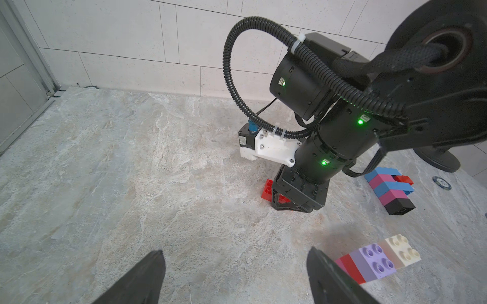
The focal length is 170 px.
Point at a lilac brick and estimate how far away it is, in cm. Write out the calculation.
Position in the image: (374, 265)
Opposite edges: (359, 270), (385, 255)
Apparent size = sqrt((385 - 359)**2 + (270 - 255)**2) = 30 px
Real size ~ 3.7 cm
Depth = focal length * real size / apparent size = 170 * 3.7 / 30 = 21.0 cm
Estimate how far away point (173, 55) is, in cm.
45.3
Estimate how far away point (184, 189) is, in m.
0.296
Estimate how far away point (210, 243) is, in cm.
24.6
